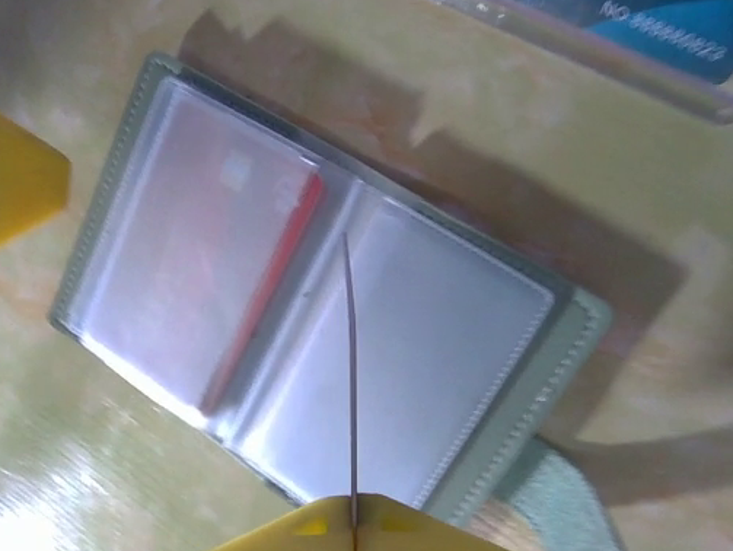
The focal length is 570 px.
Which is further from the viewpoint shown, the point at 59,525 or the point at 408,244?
the point at 59,525

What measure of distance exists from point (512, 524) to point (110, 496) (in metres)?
0.149

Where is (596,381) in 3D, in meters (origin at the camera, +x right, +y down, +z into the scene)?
(0.061, 0.028, 0.151)

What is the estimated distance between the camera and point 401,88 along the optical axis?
0.162 m

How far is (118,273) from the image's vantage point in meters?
0.186

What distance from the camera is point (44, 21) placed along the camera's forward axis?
201 millimetres

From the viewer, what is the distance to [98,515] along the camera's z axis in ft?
0.693

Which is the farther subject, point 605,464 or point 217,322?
point 217,322

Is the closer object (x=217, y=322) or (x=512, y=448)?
(x=512, y=448)

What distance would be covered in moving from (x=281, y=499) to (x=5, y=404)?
0.128m

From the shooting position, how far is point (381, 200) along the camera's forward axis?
0.517 ft

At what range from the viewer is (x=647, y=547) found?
0.490 feet

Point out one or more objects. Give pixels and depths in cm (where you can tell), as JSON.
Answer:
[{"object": "clear plastic box", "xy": [602, 12]}, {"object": "red credit card", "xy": [264, 287], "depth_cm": 17.0}]

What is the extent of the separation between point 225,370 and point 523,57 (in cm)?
12.4

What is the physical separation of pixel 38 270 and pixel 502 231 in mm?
171

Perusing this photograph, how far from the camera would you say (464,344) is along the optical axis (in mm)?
153

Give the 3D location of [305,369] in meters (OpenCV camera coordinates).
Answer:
(-0.018, 0.028, 0.168)

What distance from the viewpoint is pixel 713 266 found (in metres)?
0.141
